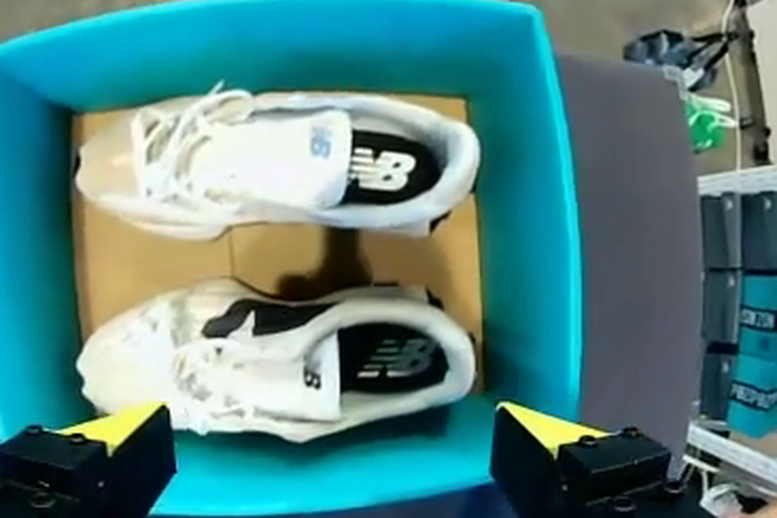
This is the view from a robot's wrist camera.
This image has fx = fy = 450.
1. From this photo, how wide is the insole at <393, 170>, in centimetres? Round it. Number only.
6
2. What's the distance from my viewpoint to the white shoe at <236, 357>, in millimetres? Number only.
262
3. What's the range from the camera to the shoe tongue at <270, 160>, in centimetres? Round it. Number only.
25
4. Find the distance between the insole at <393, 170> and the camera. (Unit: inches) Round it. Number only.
10
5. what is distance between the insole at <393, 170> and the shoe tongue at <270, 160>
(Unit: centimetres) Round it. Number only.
7
